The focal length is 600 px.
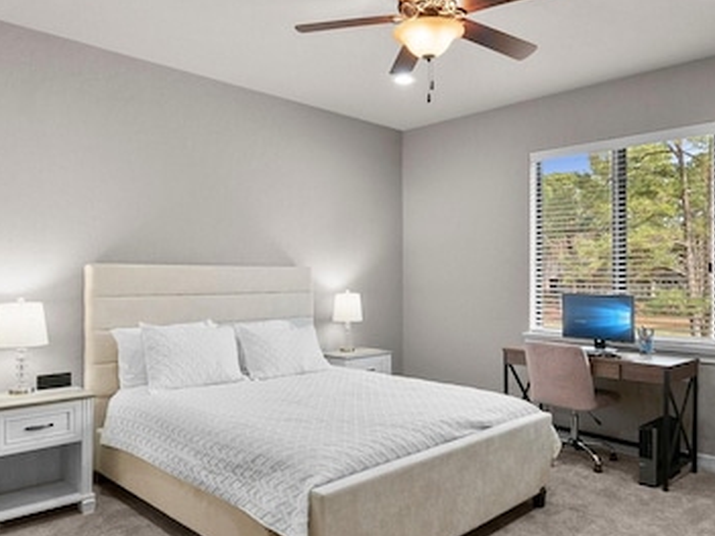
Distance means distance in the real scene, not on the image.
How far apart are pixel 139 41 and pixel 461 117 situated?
2.75 meters

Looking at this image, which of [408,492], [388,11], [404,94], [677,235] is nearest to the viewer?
[408,492]

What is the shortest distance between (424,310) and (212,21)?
320cm

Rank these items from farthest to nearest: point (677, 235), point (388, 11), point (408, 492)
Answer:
point (677, 235), point (388, 11), point (408, 492)

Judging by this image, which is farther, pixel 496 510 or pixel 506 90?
pixel 506 90

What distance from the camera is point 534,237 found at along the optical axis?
4.90m

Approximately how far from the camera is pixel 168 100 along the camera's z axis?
434cm

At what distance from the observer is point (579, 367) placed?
3.76 meters

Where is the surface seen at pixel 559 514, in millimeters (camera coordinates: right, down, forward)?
(1097, 1333, 3143)

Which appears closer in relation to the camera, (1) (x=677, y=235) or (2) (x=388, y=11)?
(2) (x=388, y=11)

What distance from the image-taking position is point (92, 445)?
11.6 ft

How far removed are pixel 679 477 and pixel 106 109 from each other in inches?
172

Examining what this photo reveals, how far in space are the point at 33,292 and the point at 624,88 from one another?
417 centimetres

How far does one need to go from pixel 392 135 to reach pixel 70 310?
3.30 m

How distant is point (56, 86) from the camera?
3.85 meters

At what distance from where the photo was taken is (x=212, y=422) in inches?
114

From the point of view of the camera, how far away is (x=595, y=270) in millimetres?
4526

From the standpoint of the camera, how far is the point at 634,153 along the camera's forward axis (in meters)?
4.30

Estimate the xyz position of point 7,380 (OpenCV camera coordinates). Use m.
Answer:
(-1.98, 0.64, 3.64)

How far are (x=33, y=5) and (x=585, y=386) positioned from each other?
3.87m

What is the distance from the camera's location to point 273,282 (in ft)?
15.7

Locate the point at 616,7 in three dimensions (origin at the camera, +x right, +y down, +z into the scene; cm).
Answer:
(140, -140, 314)

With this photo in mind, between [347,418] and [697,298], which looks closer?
[347,418]
